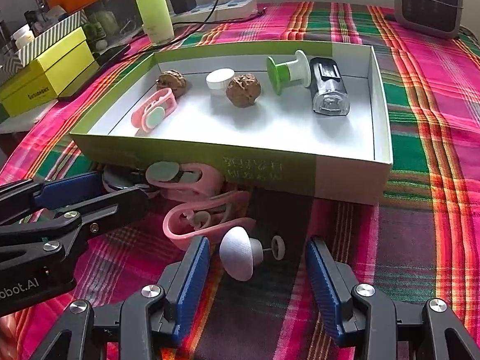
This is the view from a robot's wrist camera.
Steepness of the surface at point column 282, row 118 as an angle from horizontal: 1 deg
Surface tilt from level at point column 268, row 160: 86 deg
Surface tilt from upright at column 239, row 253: 59 deg
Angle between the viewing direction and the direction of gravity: 40 deg
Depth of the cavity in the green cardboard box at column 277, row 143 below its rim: 1.4 in
